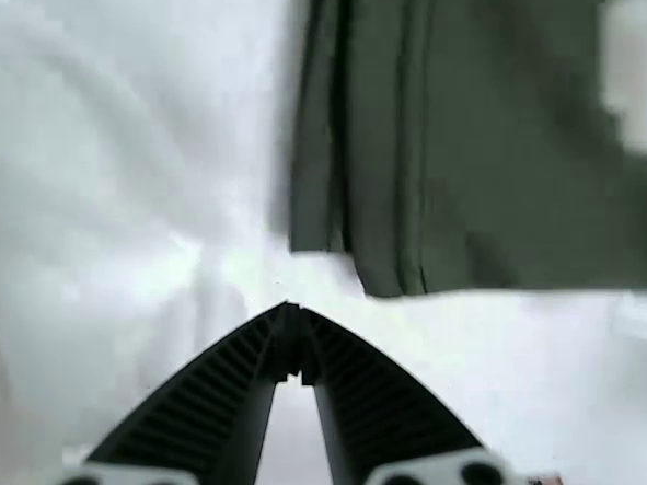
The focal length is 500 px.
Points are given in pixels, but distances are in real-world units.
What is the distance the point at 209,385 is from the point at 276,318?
2.8 cm

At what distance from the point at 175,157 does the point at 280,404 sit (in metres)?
0.108

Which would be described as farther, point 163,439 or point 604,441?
point 604,441

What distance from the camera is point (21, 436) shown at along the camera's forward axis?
19.2 cm

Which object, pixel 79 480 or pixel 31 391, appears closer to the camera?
pixel 79 480

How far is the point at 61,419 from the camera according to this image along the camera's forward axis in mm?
187

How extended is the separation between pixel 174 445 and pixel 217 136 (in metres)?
0.081

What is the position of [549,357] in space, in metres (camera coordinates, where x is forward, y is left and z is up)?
(0.193, -0.086, -0.044)

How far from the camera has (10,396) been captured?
17.7cm

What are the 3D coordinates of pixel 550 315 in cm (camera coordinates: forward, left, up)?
(18.0, -8.1, -2.6)

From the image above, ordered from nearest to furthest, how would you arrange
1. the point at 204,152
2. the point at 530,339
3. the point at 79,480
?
the point at 79,480 < the point at 204,152 < the point at 530,339

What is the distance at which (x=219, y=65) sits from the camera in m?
0.129

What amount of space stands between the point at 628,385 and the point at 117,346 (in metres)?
0.203

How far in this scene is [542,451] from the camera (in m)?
0.240

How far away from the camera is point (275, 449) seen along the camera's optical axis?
216 millimetres

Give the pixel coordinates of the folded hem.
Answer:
(380, 216)

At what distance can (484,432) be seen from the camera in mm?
223

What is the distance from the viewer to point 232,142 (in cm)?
13.6
